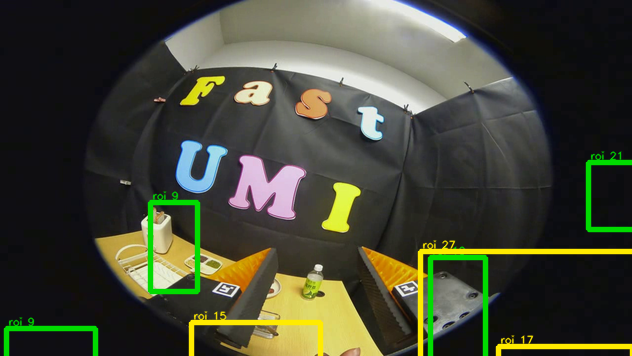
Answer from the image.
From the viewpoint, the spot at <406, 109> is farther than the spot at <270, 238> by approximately 259 millimeters.
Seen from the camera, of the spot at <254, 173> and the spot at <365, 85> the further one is the spot at <365, 85>.
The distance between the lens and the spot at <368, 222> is 868 millimeters.
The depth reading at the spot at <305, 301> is 455 millimeters.
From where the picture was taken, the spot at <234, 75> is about 764 millimeters away.
